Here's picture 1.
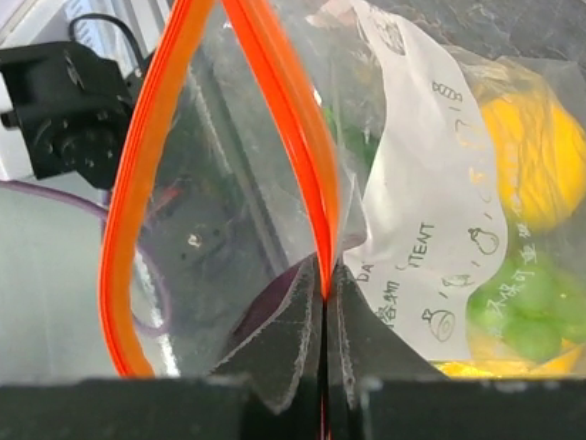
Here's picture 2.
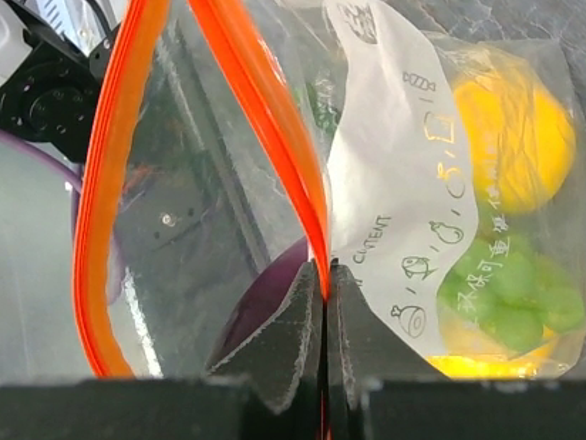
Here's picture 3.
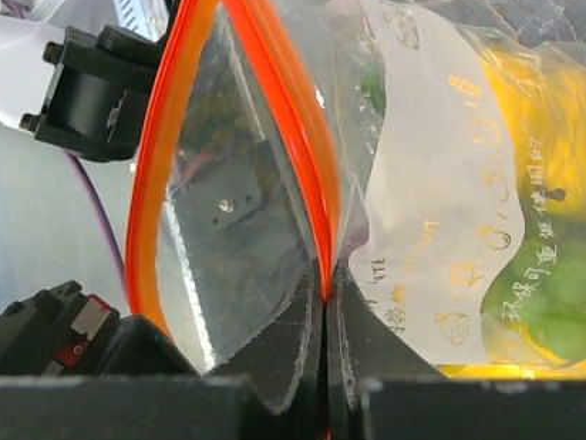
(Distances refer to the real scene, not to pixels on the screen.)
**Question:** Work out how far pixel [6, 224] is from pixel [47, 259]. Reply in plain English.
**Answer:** My estimate is 4.4 inches.

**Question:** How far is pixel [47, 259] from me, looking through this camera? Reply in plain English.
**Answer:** Approximately 25.6 inches.

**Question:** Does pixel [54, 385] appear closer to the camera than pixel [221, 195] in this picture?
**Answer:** Yes.

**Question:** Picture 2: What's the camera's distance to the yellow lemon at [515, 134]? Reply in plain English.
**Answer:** Depth: 10.2 inches.

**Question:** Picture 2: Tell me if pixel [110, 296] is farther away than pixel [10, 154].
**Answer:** No.

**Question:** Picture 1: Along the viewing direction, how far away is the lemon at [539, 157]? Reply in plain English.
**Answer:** Depth: 10.5 inches.

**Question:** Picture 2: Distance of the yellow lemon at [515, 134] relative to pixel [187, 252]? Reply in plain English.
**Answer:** Just about 10.9 inches.

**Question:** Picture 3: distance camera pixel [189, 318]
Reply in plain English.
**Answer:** Roughly 19.3 inches.

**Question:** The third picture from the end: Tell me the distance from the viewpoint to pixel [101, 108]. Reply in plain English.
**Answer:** Depth: 14.6 inches.

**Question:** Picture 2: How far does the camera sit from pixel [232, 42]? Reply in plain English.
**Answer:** Around 4.8 inches.

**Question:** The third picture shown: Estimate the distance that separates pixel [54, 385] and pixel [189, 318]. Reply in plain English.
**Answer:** roughly 18.3 inches

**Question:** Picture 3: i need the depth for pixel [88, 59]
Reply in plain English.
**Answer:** It's about 13.6 inches away.

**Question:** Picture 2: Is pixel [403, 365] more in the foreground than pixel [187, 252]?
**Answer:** Yes.

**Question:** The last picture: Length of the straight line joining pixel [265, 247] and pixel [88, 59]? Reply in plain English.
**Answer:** They're about 7.2 inches apart.

